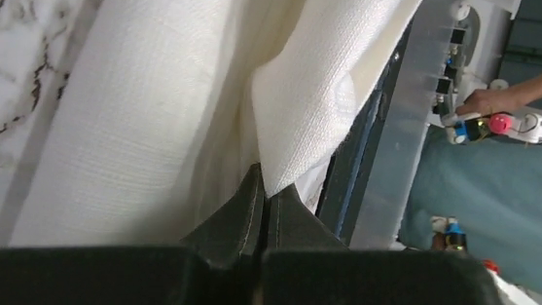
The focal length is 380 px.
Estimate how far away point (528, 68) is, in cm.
201.9
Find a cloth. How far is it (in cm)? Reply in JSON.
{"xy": [256, 11], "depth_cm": 14.4}
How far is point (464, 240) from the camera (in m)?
0.864
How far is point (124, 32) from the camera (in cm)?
9.5
